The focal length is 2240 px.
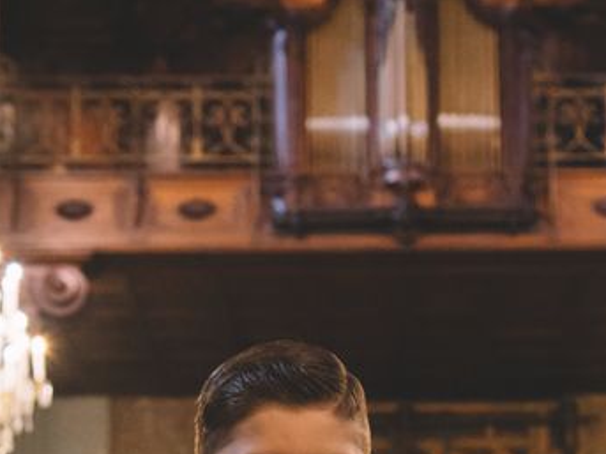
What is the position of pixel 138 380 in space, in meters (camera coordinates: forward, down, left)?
(16.95, 1.16, 1.24)

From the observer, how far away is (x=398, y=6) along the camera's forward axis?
552 inches

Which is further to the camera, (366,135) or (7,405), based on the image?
(366,135)

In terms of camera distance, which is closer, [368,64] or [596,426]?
[368,64]

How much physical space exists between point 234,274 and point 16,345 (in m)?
2.74

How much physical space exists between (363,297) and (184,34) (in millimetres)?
2422

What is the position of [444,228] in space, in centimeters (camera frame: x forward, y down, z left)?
(1369, 1, -86)

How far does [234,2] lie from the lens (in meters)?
15.3

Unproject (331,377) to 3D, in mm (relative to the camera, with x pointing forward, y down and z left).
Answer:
(2322, 155, -29)

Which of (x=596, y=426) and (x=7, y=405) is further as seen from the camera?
(x=596, y=426)

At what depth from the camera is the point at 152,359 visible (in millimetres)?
16335

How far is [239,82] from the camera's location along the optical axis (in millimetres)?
14796

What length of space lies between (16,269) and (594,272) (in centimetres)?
439

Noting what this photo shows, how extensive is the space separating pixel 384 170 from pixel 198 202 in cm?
115

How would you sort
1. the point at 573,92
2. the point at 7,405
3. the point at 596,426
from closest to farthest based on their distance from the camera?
the point at 7,405 < the point at 573,92 < the point at 596,426

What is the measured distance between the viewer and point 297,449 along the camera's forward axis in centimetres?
229

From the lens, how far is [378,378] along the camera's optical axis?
16.8m

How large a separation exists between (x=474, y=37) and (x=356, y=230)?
1.52 m

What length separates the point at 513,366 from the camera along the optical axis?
16510 mm

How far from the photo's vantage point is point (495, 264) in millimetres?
13876

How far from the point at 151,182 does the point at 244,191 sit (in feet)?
1.89

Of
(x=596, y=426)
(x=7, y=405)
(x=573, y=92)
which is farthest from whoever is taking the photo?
(x=596, y=426)

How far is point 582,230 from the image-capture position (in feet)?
44.8
